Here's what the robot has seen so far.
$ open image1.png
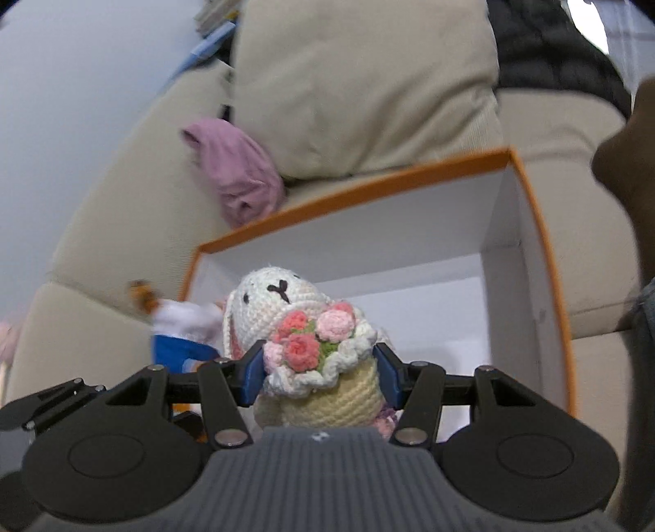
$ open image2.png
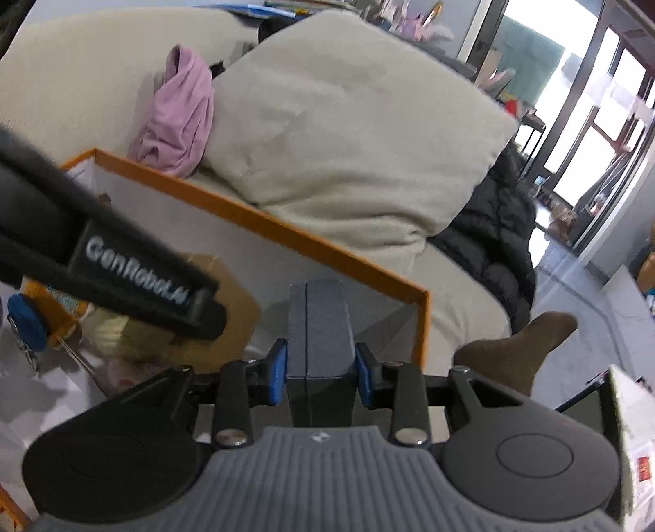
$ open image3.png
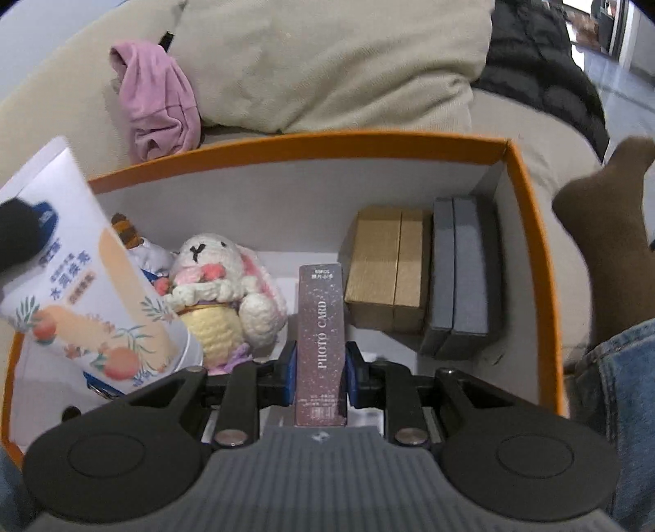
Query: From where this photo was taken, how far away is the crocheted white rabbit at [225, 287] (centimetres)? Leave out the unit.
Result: 16.1
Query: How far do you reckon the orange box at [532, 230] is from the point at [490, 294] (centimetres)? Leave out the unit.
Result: 3.5
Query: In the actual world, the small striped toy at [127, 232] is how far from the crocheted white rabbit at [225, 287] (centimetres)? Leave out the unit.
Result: 11.0
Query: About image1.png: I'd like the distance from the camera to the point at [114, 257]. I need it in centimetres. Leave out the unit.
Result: 37.7
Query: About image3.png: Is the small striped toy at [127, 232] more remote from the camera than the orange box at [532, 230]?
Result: yes
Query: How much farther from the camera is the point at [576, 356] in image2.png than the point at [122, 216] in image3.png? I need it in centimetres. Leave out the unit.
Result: 87.7
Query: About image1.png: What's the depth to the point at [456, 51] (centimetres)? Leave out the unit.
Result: 25.2
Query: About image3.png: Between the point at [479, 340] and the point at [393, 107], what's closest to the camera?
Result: point at [479, 340]
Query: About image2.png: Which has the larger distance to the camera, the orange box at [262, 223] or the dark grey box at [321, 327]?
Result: orange box
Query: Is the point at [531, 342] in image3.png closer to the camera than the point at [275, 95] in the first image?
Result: yes
